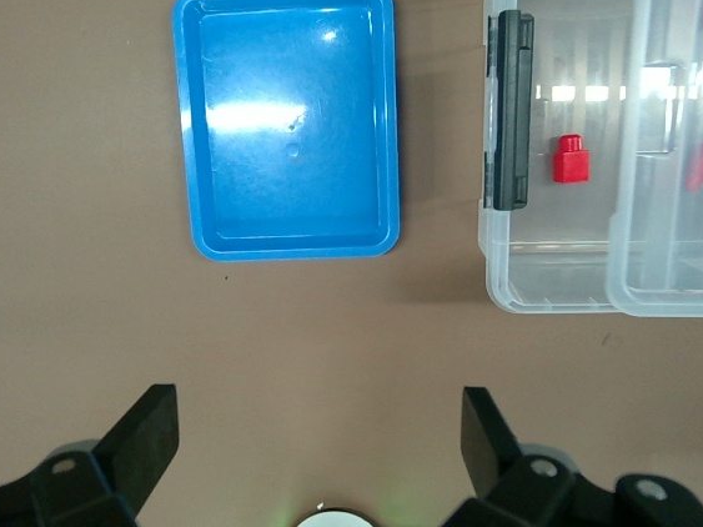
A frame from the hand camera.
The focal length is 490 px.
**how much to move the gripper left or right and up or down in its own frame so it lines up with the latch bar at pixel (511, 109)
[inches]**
6 in right, then 6 in up

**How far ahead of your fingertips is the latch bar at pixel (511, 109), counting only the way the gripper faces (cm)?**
about 29 cm

